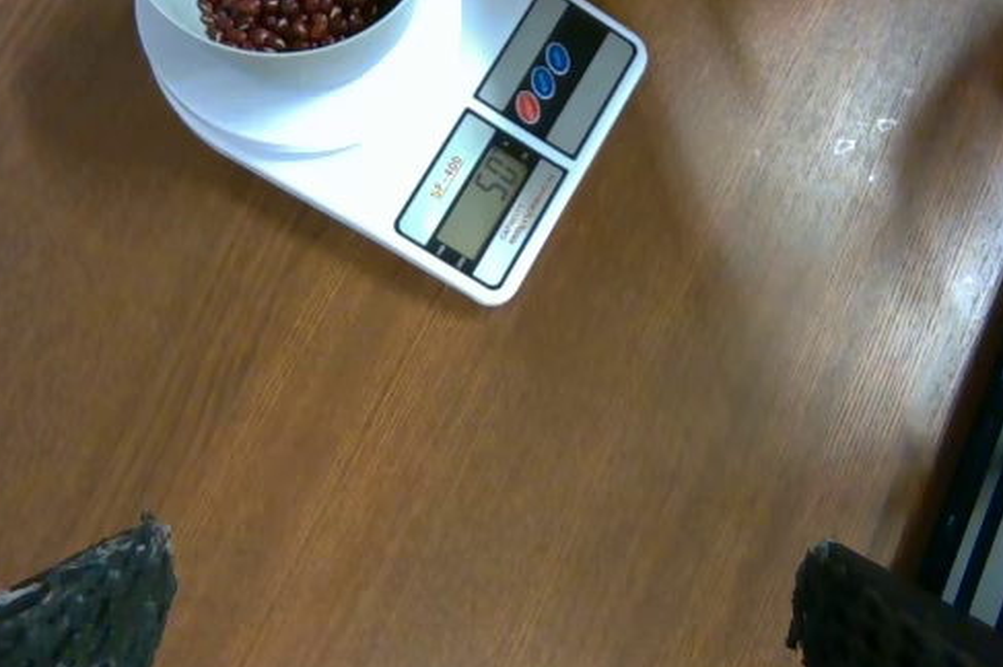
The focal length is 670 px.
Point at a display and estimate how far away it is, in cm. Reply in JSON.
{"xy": [482, 202], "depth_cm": 30.6}
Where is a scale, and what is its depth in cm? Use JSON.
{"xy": [441, 151], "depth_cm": 30.5}
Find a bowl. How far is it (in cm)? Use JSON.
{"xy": [322, 66], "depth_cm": 25.9}
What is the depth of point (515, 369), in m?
0.314
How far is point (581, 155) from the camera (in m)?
0.316
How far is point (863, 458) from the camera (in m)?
0.317
